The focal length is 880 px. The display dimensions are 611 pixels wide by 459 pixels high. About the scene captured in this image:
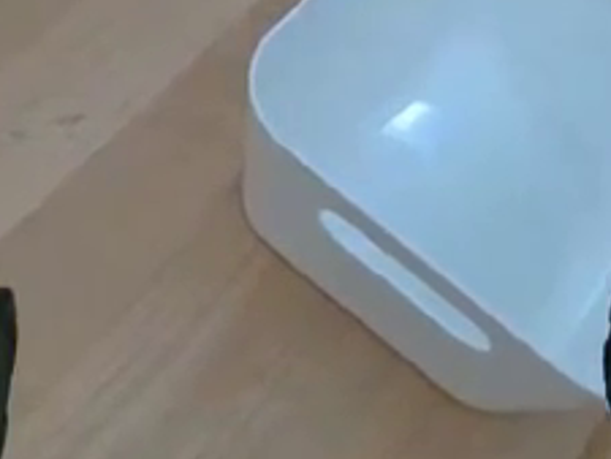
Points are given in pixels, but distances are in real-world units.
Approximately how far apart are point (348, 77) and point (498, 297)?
0.095 metres

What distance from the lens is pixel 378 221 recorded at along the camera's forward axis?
22.3 cm

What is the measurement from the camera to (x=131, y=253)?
11.43 inches

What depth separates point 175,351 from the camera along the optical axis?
283 mm

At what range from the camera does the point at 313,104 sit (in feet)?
1.055

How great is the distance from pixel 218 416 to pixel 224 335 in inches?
1.02

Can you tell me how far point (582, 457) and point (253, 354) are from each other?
0.112 meters

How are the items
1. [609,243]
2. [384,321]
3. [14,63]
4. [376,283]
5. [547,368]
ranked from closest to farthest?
[547,368], [376,283], [384,321], [14,63], [609,243]

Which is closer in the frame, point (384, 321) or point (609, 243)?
point (384, 321)

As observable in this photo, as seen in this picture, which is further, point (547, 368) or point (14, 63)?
point (14, 63)

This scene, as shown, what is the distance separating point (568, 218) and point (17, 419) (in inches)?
7.97

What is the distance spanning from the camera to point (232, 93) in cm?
31.9

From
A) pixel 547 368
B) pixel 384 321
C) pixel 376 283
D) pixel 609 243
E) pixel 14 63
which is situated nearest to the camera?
pixel 547 368

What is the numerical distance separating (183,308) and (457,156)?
11.6 centimetres

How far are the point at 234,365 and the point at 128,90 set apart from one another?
4.11 inches

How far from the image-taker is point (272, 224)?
10.98 inches

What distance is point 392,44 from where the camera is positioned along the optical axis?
337 millimetres

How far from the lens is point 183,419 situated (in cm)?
27.6

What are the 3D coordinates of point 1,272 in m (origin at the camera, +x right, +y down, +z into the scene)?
(-0.099, 0.014, 0.279)

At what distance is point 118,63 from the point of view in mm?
313

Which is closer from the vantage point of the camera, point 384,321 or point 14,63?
point 384,321

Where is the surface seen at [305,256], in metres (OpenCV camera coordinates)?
(-0.001, 0.008, 0.284)

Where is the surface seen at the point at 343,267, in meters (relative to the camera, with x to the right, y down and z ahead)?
(0.011, 0.011, 0.267)
